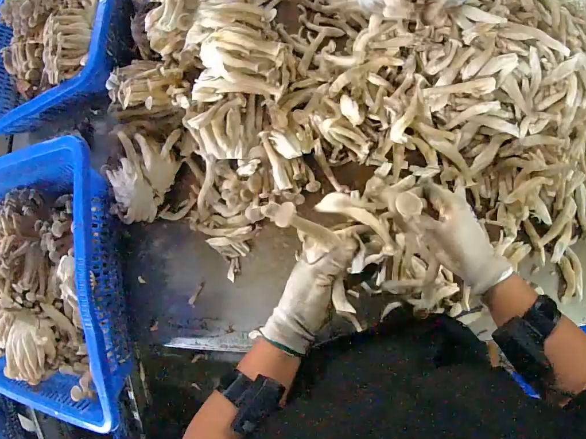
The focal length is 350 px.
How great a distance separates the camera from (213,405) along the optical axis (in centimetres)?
35.6

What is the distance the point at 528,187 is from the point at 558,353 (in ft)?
0.872

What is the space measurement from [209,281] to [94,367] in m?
0.245

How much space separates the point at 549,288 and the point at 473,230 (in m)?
0.316

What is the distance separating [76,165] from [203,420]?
0.390 meters

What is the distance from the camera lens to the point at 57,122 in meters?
0.528

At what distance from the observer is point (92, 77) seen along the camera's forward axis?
503 mm

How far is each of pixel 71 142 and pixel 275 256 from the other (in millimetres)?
374

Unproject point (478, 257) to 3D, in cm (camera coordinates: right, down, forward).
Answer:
(18.8, 3.9, 32.2)

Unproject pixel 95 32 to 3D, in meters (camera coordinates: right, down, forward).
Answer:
(-0.344, -0.314, 0.470)

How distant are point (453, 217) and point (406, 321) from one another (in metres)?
0.246

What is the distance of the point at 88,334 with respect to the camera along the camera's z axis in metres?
0.439

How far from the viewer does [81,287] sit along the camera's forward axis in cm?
44.0

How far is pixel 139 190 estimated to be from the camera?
0.527 m

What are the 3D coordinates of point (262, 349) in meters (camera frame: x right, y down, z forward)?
(-0.037, 0.147, 0.383)

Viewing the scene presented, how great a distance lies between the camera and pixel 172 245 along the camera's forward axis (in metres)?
0.586

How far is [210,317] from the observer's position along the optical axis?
586 mm

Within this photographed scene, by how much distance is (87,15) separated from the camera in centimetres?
50.2
